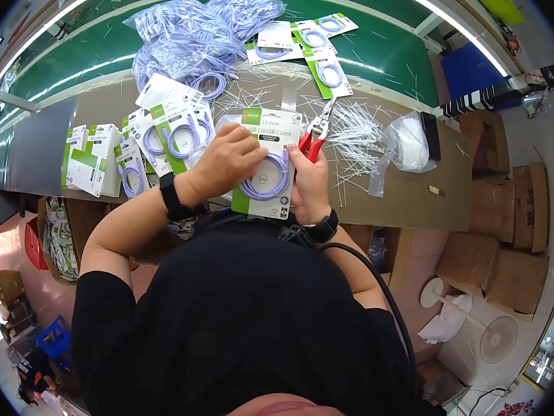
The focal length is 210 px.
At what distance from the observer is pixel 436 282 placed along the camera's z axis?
54.22 inches

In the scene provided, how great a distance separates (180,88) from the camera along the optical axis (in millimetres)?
428

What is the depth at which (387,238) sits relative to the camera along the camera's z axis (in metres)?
1.103

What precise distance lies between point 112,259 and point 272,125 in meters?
0.327

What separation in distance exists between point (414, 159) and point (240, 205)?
543 mm

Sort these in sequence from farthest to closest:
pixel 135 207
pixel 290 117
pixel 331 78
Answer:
pixel 331 78
pixel 290 117
pixel 135 207

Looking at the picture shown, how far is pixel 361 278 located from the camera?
32.6 cm

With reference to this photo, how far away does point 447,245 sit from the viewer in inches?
52.86

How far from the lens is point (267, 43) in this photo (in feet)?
1.537

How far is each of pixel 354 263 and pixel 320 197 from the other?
0.413 ft

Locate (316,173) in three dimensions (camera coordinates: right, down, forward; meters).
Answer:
(0.060, -0.052, 0.312)

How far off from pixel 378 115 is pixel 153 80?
65.0 centimetres

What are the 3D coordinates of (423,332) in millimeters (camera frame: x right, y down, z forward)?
(1456, 1220, 1454)

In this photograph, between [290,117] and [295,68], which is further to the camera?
[295,68]

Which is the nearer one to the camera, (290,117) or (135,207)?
(135,207)

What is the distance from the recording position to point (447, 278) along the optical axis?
1.316 m

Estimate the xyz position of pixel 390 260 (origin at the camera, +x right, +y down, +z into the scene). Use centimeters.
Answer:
(65.0, 29.4, 106.6)

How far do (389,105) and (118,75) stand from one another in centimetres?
89.7

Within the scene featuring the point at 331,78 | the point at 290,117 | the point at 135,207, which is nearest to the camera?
the point at 135,207

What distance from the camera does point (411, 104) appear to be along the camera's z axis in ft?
1.845

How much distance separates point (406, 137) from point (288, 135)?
1.240 feet

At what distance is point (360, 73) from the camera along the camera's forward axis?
1.798 ft

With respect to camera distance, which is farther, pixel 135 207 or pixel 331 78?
pixel 331 78
